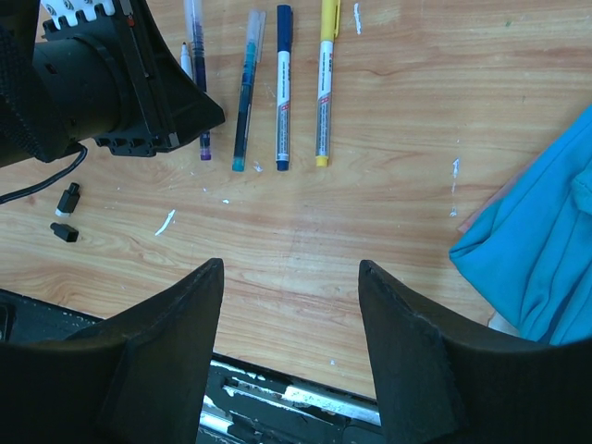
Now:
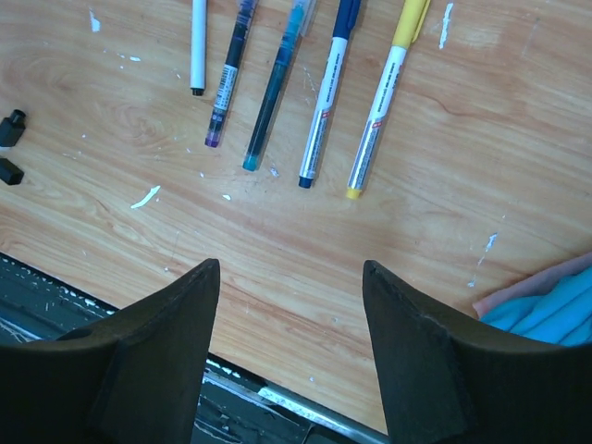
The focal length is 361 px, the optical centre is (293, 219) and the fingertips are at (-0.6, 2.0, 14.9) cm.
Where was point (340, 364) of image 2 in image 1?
[355, 337]
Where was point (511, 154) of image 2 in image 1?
[444, 88]
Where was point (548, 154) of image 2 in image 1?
[475, 77]
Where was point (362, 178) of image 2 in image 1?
[324, 146]
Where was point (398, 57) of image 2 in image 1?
[326, 48]
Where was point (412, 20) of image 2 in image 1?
[330, 21]
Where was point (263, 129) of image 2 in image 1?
[241, 135]
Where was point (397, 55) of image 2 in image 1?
[325, 47]
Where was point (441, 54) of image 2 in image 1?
[361, 37]
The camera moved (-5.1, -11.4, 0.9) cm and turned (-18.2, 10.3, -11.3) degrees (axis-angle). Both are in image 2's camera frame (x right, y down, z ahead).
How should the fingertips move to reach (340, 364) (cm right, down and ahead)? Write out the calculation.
Same point in image 1: (355, 337)
Lens distortion: small
Without the rotation = (355, 337) rotated by (18.2, -10.3, 11.3) degrees = (276, 221)
Disparity in y = 221 - 364 = -143 px
Pixels from centre = 221 - 219 = 2 px
Depth = (focal length · move down - pixels from centre · move ahead) / disparity = (361 · (-11.4) - 2 · 0.9) / (-143) = (-4115.4 - 1.8) / (-143) = -4117.2 / (-143) = 28.8 cm
Right of the camera = (x - centre x) · depth / focal length = (340 - 293) · 28.8 / 361 = 3.7 cm
Down from the camera = (y - centre y) · depth / focal length = (364 - 219) · 28.8 / 361 = 11.6 cm
Offset = (right, down, depth) - fingertips = (3.7, 11.6, 28.8) - (-0.6, 2.0, 14.9) = (4.3, 9.6, 13.9) cm
Is that point where the fingertips would close? no
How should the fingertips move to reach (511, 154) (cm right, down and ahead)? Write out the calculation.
Same point in image 1: (444, 88)
Lens distortion: small
Without the rotation = (444, 88) rotated by (18.2, -10.3, 11.3) degrees = (427, -16)
Disparity in y = -16 - 154 = -170 px
Pixels from centre = -16 - 219 = -235 px
Depth = (focal length · move down - pixels from centre · move ahead) / disparity = (361 · (-11.4) - (-235) · 0.9) / (-170) = (-4115.4 - (-211.5)) / (-170) = -3903.9 / (-170) = 23.0 cm
Right of the camera ≈ 14.1 cm
Down from the camera ≈ -4.2 cm
Offset = (right, down, depth) - fingertips = (14.1, -4.2, 23.0) - (-0.6, 2.0, 14.9) = (14.7, -6.2, 8.1) cm
Is that point where the fingertips would close? no
